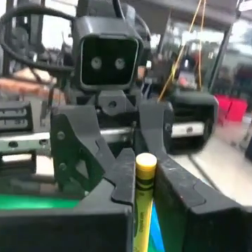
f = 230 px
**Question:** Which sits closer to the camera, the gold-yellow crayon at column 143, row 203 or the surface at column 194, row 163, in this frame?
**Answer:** gold-yellow crayon at column 143, row 203

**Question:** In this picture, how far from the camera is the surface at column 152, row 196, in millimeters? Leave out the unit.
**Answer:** 98

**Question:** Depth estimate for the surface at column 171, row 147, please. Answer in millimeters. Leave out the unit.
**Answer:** 212

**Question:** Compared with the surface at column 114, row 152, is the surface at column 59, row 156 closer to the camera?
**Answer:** Yep

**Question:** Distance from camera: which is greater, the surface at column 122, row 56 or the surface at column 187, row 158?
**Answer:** surface at column 187, row 158

